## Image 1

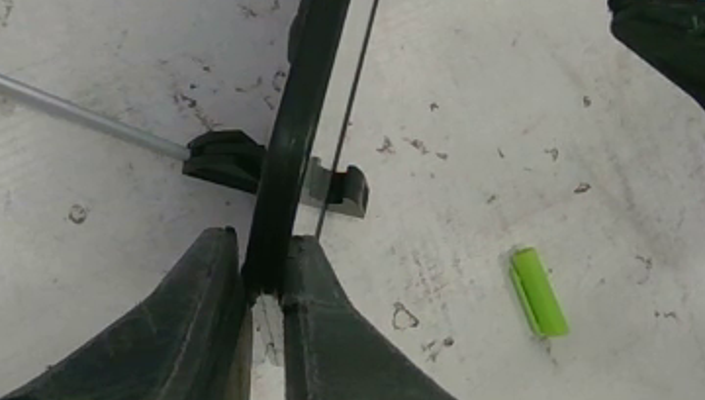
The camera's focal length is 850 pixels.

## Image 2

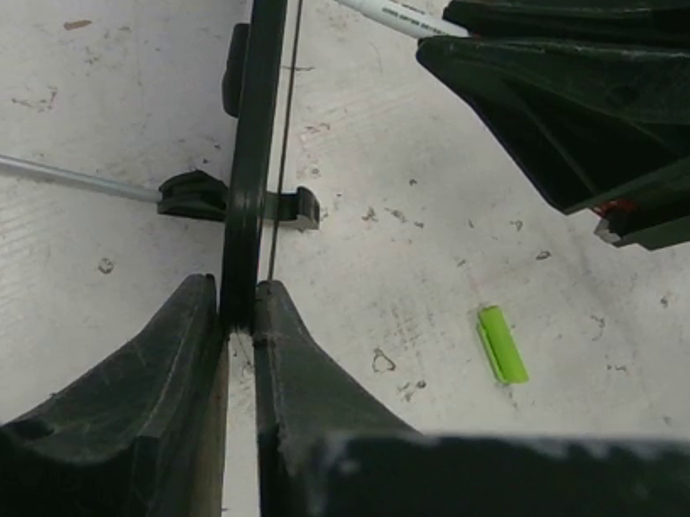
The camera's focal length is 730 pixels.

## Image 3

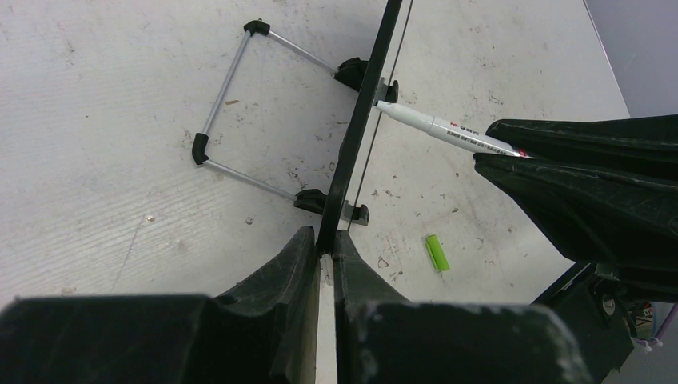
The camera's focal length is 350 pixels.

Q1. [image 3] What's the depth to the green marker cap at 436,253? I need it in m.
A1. Approximately 0.382 m.

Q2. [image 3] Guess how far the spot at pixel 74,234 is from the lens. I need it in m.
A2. It's about 0.250 m away.

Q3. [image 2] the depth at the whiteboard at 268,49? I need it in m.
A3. 0.115 m from the camera.

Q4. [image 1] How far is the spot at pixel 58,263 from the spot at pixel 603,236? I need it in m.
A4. It comes to 0.263 m.

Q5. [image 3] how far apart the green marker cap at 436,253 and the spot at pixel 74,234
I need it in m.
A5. 0.331 m

